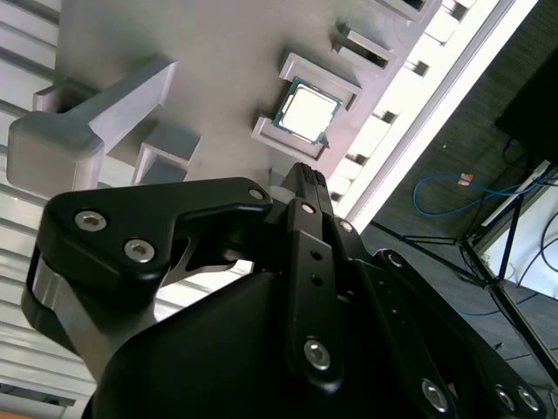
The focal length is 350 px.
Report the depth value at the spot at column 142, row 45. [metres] ~0.231 metres.
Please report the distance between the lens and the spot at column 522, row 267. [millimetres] ~1305 millimetres.
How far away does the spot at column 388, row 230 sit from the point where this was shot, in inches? ~50.0 inches.
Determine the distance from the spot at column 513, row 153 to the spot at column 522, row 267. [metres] ~0.449 metres.
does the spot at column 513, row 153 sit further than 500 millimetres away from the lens Yes.
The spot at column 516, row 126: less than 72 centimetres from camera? No.
